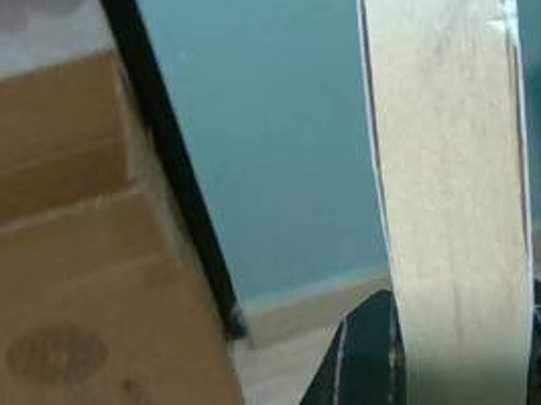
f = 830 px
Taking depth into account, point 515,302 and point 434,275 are 0.8 cm apart.
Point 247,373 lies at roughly 97.3 cm from the camera.
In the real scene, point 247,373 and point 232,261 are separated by 13.5 cm, point to point.
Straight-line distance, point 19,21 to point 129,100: 32.7 cm.
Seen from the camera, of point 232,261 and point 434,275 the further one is point 232,261.
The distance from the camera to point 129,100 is 75.0 cm.
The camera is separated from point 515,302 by 7.8 cm.
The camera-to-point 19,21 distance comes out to 100.9 cm.
